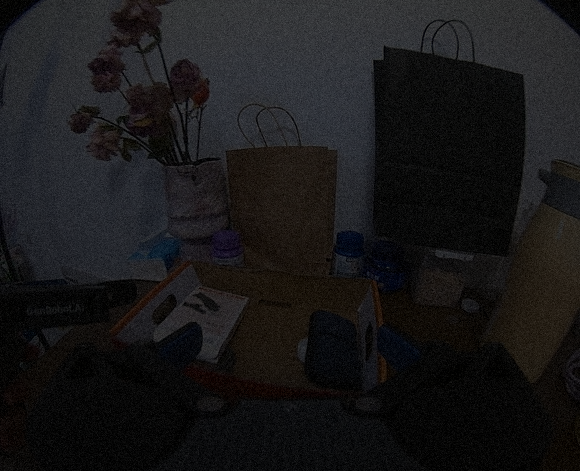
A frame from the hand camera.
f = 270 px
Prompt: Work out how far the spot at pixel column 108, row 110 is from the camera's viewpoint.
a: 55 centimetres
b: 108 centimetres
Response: a

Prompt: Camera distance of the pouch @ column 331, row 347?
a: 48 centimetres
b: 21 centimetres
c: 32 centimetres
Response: c

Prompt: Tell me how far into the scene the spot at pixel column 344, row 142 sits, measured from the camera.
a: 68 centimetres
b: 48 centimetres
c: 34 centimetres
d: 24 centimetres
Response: b

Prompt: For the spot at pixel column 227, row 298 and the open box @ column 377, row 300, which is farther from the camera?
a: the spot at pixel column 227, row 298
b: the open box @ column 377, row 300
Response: a

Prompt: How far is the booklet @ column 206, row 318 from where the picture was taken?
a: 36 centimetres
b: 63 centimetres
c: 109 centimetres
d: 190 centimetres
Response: a

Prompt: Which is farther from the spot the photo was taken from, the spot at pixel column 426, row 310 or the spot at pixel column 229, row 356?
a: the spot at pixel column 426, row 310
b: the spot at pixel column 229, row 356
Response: a

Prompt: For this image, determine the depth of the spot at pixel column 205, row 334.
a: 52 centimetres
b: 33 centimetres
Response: b

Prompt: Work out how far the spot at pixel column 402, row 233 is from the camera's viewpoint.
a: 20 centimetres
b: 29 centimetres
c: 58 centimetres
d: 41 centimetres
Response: d

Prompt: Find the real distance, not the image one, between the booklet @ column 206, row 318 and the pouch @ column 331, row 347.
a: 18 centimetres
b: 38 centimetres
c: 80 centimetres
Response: a

